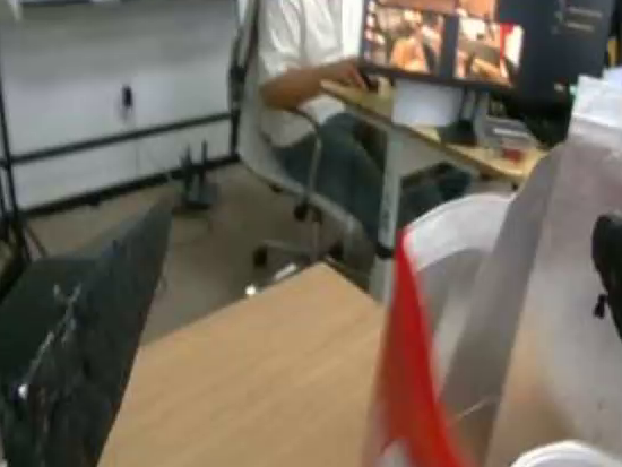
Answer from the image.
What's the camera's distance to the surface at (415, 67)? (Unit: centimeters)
137.5 centimeters.
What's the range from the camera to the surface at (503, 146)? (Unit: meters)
1.385 meters.
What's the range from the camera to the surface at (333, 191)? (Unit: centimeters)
190.3 centimeters.
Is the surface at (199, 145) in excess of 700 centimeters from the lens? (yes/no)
No.
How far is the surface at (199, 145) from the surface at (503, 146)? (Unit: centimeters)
216.4 centimeters.
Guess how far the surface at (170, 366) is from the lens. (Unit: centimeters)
69.0 centimeters.
